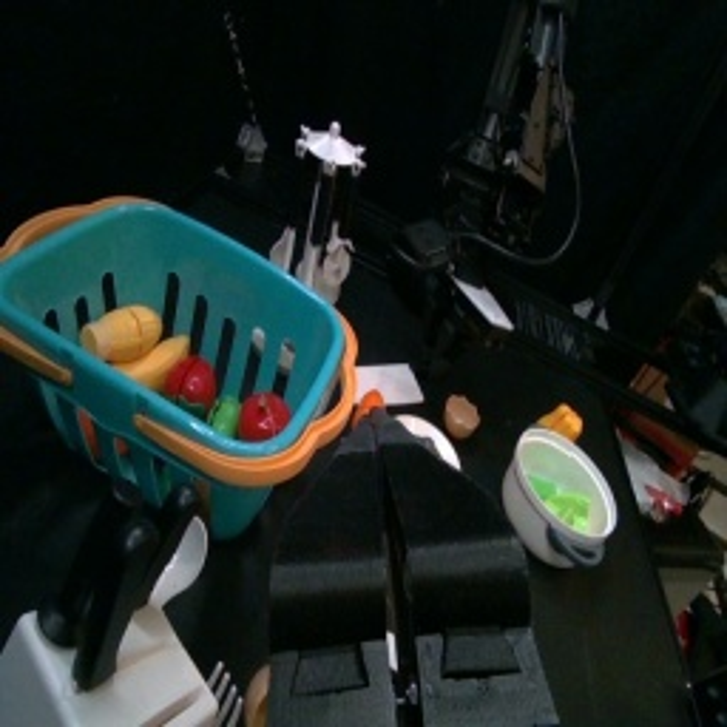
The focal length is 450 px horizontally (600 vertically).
<question>Does the spot at (674, 160) or the spot at (222, 592) sit farther from the camera?</question>
<answer>The spot at (674, 160).</answer>
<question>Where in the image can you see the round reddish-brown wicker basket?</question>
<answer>I don't see the round reddish-brown wicker basket anywhere in the frame.</answer>
<question>Can you tell how far the teal basket located at (171, 342) is from the camera?</question>
<answer>445 millimetres.</answer>
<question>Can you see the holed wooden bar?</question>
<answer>No.</answer>
<question>What's the z-distance of the spot at (586, 268) from the camera?</question>
<answer>872 millimetres.</answer>
